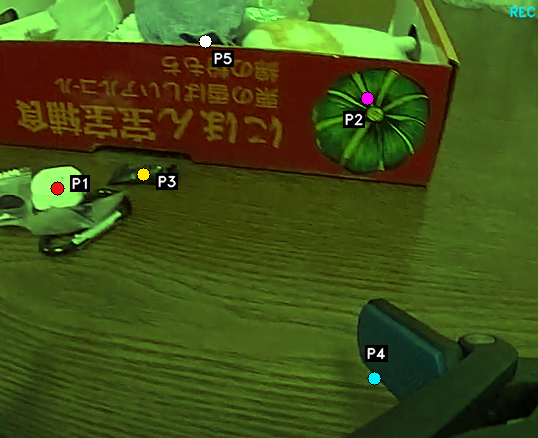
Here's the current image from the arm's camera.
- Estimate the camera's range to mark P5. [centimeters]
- 36.1 centimetres
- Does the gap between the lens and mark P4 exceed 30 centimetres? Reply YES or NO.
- NO
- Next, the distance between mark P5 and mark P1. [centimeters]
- 15.2 centimetres
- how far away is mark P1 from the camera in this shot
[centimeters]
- 27.2 centimetres
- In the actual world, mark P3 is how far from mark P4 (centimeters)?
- 16.1 centimetres
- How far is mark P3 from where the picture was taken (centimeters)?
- 29.1 centimetres
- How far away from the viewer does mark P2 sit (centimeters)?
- 27.3 centimetres
